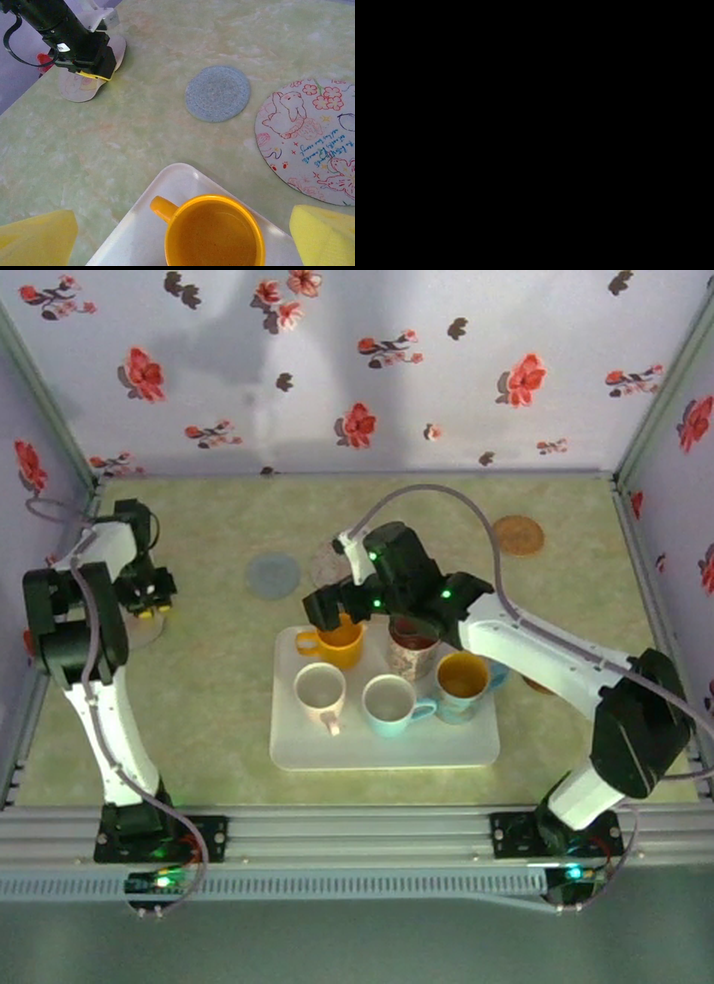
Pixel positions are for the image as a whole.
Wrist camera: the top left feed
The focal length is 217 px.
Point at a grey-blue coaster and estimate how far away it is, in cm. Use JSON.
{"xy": [217, 93], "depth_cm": 34.9}
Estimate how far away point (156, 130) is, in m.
0.35
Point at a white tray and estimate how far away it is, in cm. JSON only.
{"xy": [134, 233], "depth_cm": 28.8}
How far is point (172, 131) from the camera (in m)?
0.35
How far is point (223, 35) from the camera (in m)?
0.41
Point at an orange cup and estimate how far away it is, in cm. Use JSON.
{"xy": [213, 235], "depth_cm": 25.7}
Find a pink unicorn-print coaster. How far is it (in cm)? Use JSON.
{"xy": [78, 89], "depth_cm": 44.7}
